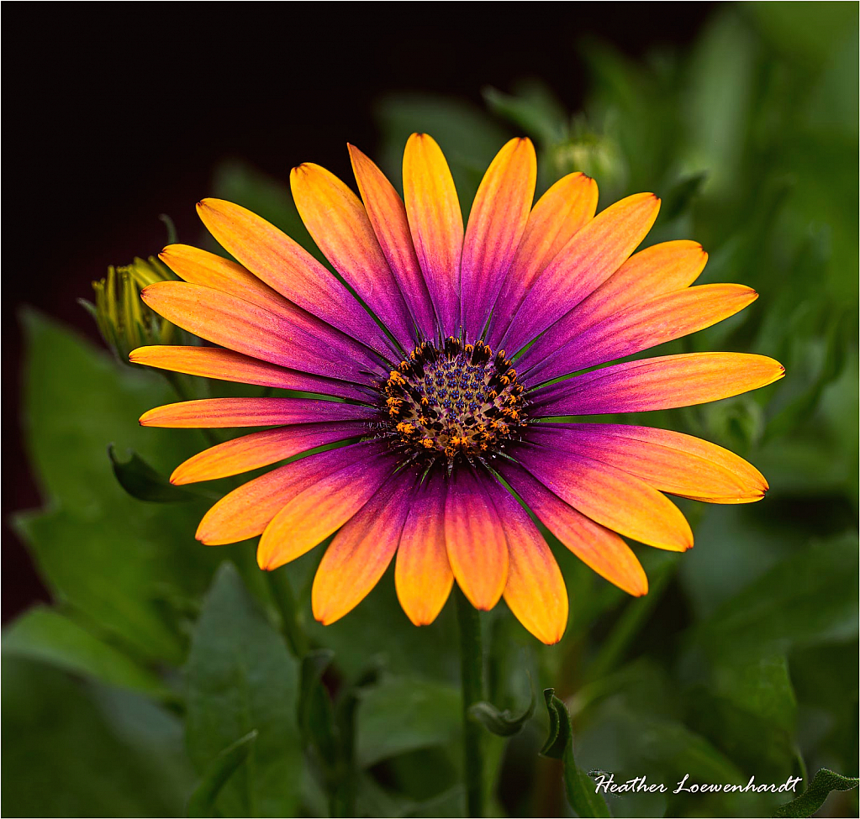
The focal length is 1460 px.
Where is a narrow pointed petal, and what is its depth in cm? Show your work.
Pixel: (658, 383)
Opposite edges: (532, 404), (782, 366)
Span in the image = √((782 − 532)² + (404 − 366)²) = 253 px
True span ≈ 2.4 cm
Distance from the camera = focal length × true span ÷ span in the image = 1460 × 2.4 ÷ 253 = 13.8 cm
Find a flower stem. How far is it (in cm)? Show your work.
Pixel: (468, 699)
Opposite edges: (457, 589), (475, 816)
Span in the image = √((475 − 457)² + (816 − 589)²) = 228 px
True span ≈ 2.3 cm
Distance from the camera = focal length × true span ÷ span in the image = 1460 × 2.3 ÷ 228 = 14.7 cm
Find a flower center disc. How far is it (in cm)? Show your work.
Pixel: (455, 400)
Opposite edges: (386, 401), (524, 401)
Span in the image = 524 − 386 = 138 px
True span ≈ 1.5 cm
Distance from the camera = focal length × true span ÷ span in the image = 1460 × 1.5 ÷ 138 = 15.9 cm
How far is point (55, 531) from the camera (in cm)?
18.2
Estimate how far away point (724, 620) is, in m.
0.186
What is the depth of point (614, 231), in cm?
14.4
